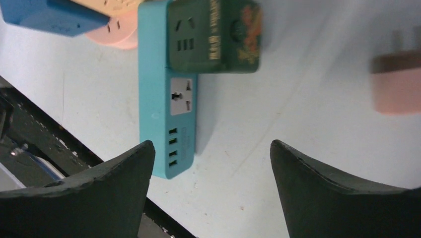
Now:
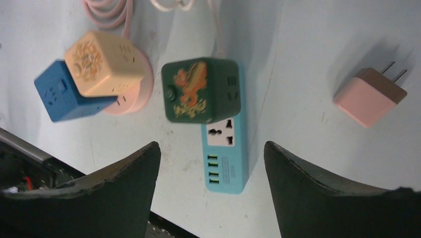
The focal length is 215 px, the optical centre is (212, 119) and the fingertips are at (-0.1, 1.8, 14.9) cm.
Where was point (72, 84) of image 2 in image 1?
out of view
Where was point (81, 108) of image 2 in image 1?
[52, 15]
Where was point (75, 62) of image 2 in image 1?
out of view
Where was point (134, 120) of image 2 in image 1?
[125, 59]
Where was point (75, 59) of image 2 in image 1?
out of view
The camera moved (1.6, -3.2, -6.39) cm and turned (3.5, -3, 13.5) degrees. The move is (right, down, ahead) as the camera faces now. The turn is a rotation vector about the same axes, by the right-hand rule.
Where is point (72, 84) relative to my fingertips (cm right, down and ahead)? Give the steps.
Same point in image 1: out of view, so can't triangulate
Estimated depth ≈ 24.1 cm
Right of the camera ≈ -15.9 cm
Down from the camera ≈ -4.0 cm
From the fingertips = (right, down, depth) - fingertips = (-15.9, -4.0, 24.1) - (-0.1, 1.8, 14.9) = (-15.8, -5.8, 9.2) cm
Between the fingers? no
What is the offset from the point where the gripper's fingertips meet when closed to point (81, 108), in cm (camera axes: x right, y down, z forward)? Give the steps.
Same point in image 1: (52, 15)
Lens distortion: small
Without the rotation = (52, 15) rotated by (-3.5, 3, -13.5) degrees = (55, 70)
Parallax in y = 70 - 108 = -38 px
Pixels from centre = 70 - 119 = -49 px
Depth = (focal length * move down - pixels from centre * move ahead) / parallax = (215 * (-3.2) - (-49) * (-6.39)) / (-38) = (-688 - 313.11) / (-38) = -1001.11 / (-38) = 26.3 cm
Right of the camera ≈ -16.3 cm
Down from the camera ≈ -1.3 cm
From the fingertips = (right, down, depth) - fingertips = (-16.3, -1.3, 26.3) - (-0.1, 1.8, 14.9) = (-16.2, -3.1, 11.4) cm
Between the fingers? no
